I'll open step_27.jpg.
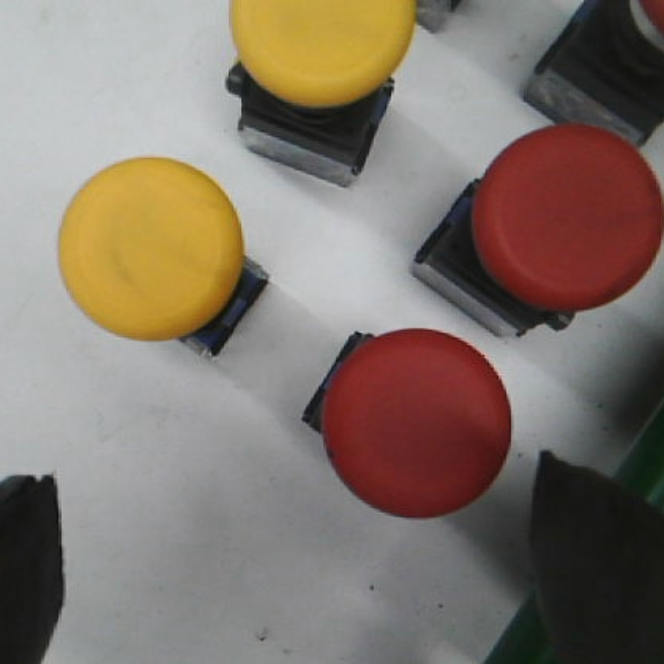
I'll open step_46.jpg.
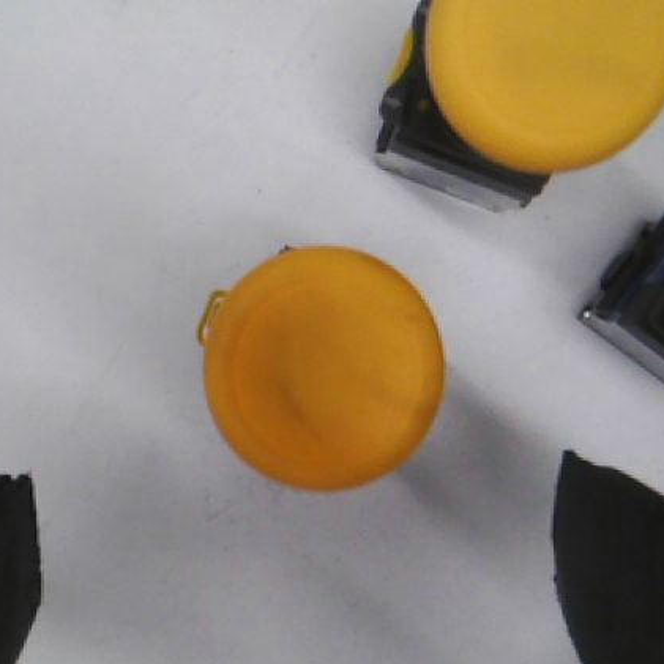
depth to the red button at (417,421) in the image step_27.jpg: 15.4 cm.
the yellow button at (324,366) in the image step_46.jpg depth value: 11.9 cm.
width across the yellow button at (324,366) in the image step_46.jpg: 3.8 cm.
